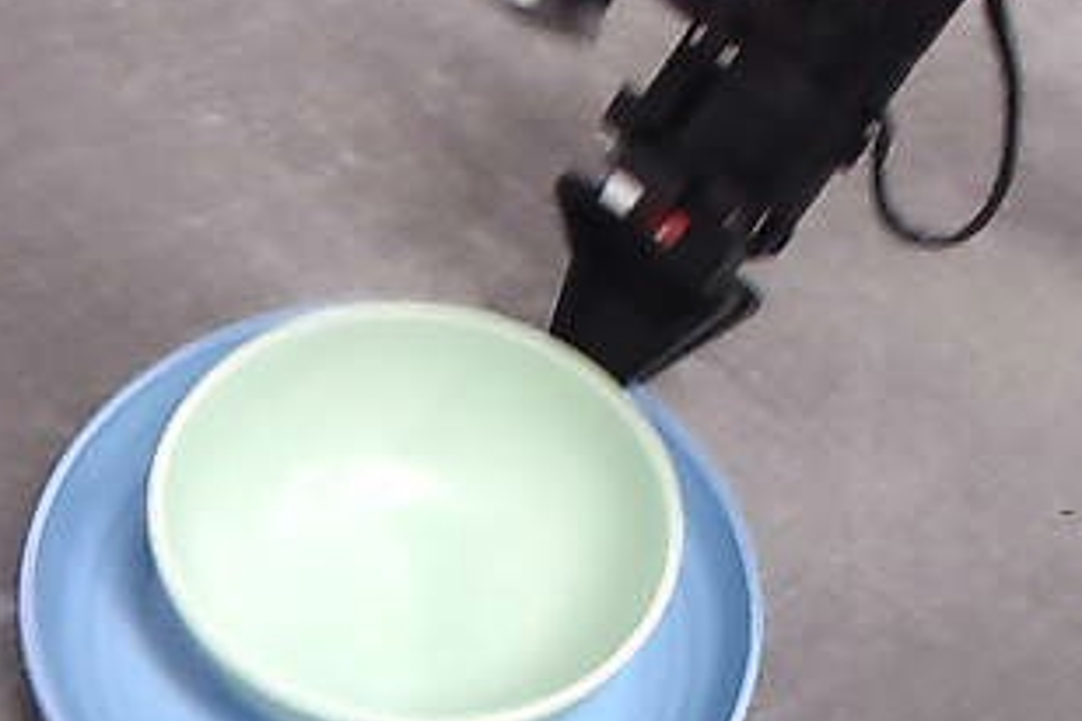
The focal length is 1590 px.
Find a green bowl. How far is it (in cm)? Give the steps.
Pixel: (418, 526)
Endpoints: (193, 632), (638, 410)
Size in the image = √((638 - 193)² + (632 - 410)²) = 497 px
Actual size ≈ 14.4 cm
Distance = focal length · actual size / size in the image = 1590 · 14.4 / 497 = 46.1 cm
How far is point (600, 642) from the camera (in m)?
0.45
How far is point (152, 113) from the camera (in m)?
0.65
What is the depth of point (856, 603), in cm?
53.1
